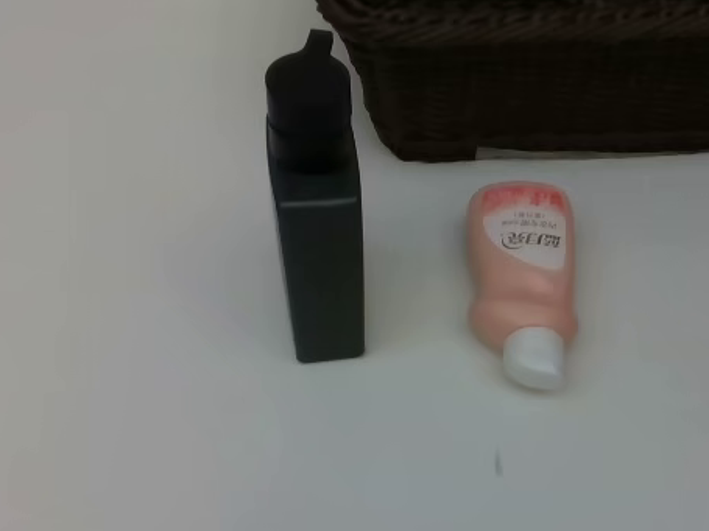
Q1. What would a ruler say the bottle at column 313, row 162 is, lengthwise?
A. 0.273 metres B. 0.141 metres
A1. B

